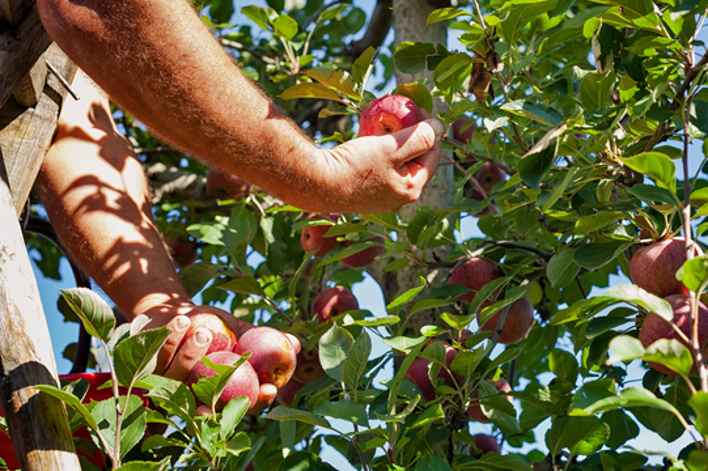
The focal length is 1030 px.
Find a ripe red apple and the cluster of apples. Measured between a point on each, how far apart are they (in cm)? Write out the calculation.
Ripe red apple: at (682, 323), depth ≈ 97.4 cm
Cluster of apples: at (673, 291), depth ≈ 103.1 cm
Gap across the image ≈ 2.7 cm
Depth gap = 103.1 − 97.4 = 5.7 cm
Total distance = √(gap across the image² + depth gap²) = √(2.7² + 5.7²) = 6.3 cm
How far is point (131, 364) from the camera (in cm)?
97.2
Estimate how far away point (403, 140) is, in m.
1.161
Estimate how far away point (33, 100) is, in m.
1.153
